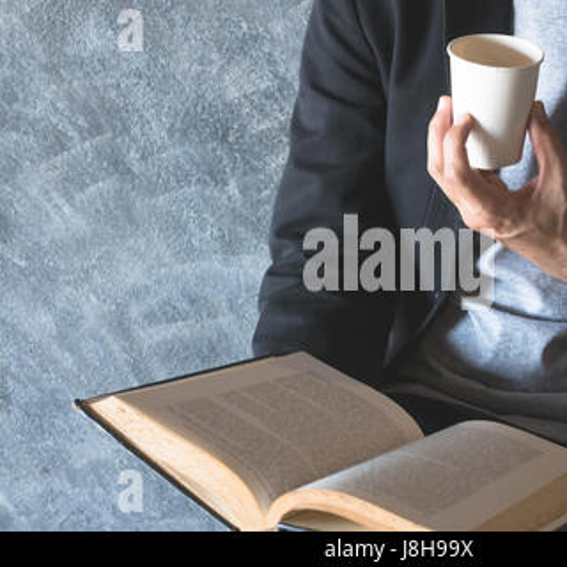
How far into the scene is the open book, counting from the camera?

104.4 cm

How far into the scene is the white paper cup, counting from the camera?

102.7 cm

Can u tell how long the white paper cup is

9.7 cm

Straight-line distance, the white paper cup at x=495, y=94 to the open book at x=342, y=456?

27.8 cm

